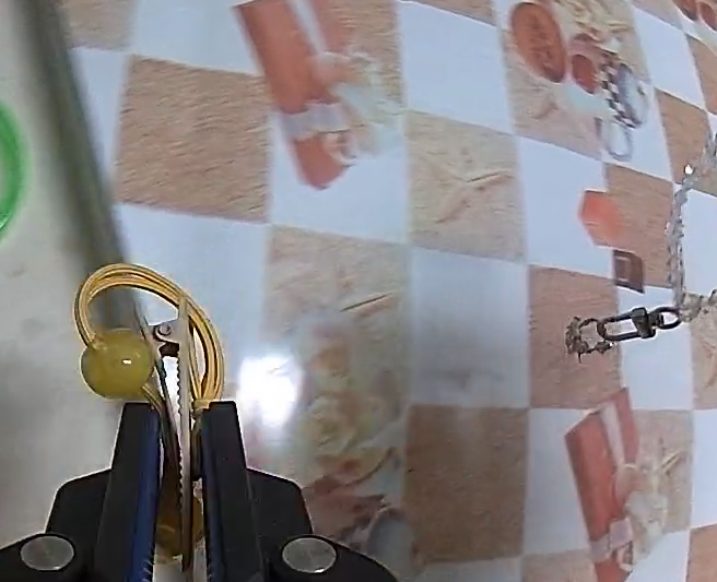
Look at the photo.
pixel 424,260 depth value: 29.3 centimeters.
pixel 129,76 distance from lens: 25.4 centimeters.
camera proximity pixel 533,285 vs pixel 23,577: Pixel 23,577.
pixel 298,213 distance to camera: 27.2 centimeters.
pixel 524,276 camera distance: 31.5 centimeters.
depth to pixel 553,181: 33.8 centimeters.
